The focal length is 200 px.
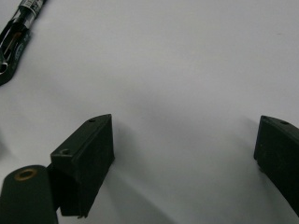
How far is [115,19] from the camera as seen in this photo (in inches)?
6.24

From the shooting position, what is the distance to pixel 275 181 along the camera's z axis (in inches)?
2.86

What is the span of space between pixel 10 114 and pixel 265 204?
0.140 m

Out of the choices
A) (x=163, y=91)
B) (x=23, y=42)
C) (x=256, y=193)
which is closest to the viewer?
(x=256, y=193)

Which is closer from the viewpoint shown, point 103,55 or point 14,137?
point 14,137

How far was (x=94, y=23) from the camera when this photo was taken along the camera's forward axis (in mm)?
157

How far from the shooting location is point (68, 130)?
0.103 m

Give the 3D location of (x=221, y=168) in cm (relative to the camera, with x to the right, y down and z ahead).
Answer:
(3.5, 2.7, 9.6)

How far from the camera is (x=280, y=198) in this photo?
8.7 cm

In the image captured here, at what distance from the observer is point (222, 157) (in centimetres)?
9.9

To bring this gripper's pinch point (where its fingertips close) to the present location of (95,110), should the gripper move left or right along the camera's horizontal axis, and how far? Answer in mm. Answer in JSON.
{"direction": "left", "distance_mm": 45}

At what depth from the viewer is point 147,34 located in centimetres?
14.7

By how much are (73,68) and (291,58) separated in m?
0.144

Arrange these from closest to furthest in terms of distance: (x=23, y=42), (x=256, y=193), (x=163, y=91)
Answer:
(x=256, y=193) < (x=163, y=91) < (x=23, y=42)

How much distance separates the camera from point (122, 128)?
4.37 inches

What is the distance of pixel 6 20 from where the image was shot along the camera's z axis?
164 mm

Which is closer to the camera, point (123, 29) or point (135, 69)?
point (135, 69)

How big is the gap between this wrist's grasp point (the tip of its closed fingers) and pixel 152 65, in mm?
44

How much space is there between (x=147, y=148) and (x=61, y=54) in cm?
9.1

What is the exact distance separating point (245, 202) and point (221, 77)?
0.234ft

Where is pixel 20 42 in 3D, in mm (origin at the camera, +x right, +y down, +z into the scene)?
(-87, -47, 143)

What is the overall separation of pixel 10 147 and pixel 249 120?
0.408 ft

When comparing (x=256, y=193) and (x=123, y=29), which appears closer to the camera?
(x=256, y=193)

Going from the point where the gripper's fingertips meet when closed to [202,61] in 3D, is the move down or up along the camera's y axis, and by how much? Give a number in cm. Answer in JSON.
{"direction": "up", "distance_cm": 4.0}

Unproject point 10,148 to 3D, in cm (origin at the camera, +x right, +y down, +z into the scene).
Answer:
(-6.8, 1.8, 10.4)

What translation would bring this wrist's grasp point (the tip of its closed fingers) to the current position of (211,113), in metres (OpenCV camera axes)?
(0.018, -0.006, 0.000)

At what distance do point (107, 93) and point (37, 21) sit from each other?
0.325 feet
